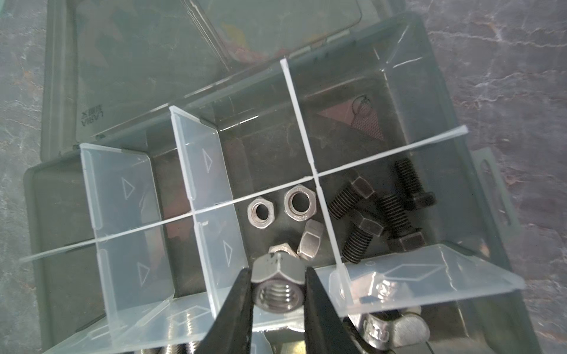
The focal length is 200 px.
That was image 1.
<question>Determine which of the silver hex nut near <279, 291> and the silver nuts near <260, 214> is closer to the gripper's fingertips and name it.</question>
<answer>The silver hex nut.</answer>
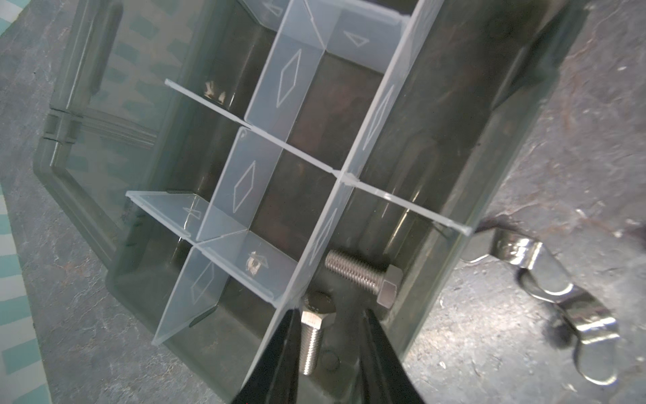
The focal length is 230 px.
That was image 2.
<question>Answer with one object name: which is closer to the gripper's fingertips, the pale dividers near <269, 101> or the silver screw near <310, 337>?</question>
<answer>The silver screw.</answer>
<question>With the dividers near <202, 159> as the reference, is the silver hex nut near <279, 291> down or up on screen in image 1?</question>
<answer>Down.</answer>
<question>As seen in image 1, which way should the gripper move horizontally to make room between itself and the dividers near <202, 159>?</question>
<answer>Right.</answer>
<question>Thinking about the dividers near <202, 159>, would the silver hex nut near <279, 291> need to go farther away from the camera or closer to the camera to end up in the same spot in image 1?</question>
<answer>Farther.</answer>
